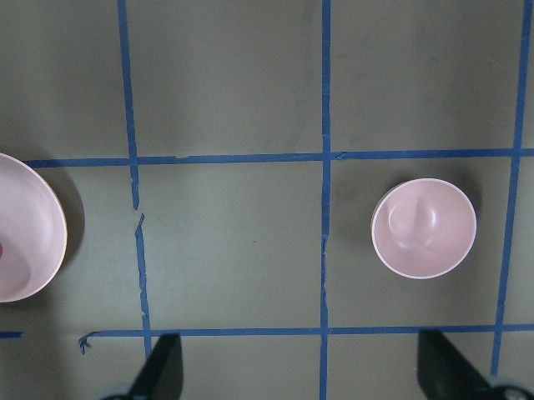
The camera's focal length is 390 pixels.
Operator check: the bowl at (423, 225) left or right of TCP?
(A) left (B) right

B

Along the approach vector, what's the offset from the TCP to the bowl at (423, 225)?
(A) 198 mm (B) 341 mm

B

